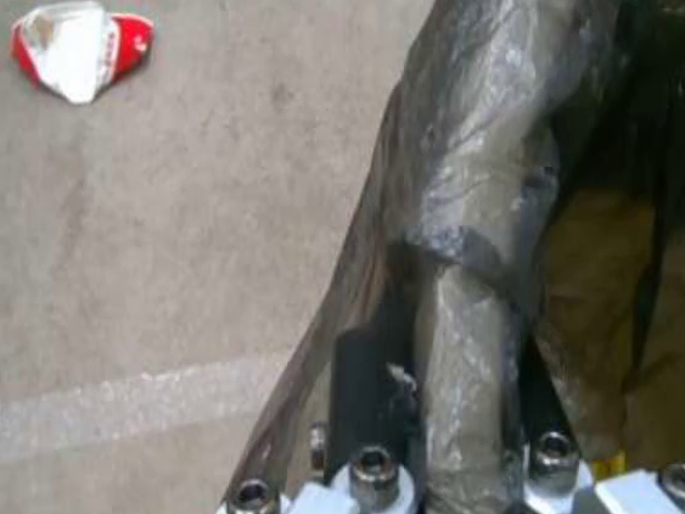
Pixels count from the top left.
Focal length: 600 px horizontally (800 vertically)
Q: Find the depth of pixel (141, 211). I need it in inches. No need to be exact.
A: ~25 in
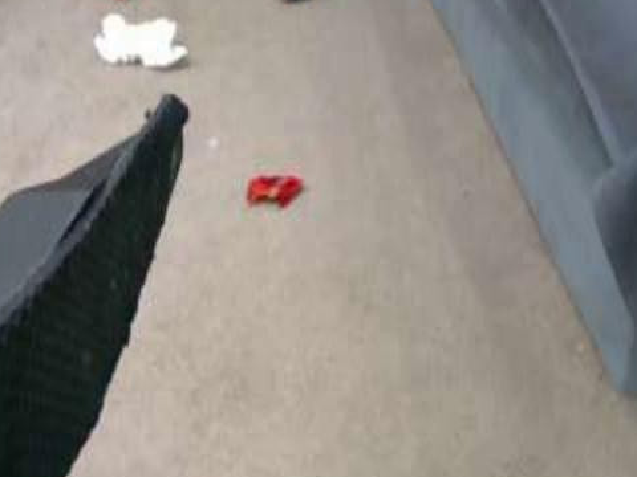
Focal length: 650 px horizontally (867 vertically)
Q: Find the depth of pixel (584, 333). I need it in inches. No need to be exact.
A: ~28 in
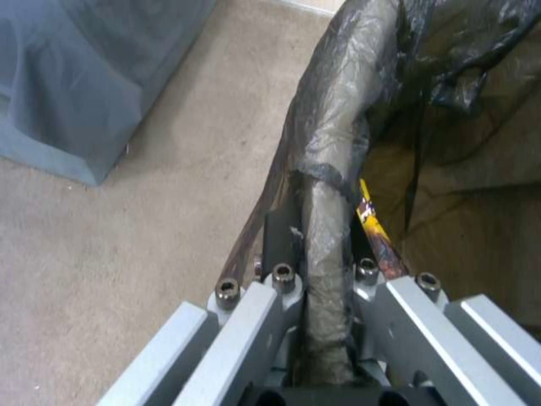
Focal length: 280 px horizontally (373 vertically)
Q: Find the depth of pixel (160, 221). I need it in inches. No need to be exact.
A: ~22 in
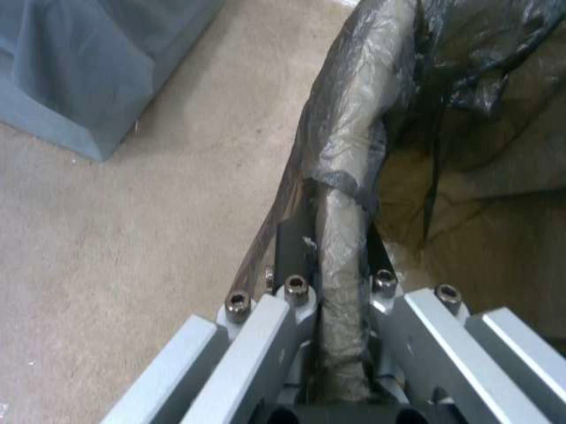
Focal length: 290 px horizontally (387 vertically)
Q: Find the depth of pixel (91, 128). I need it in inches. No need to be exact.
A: ~19 in
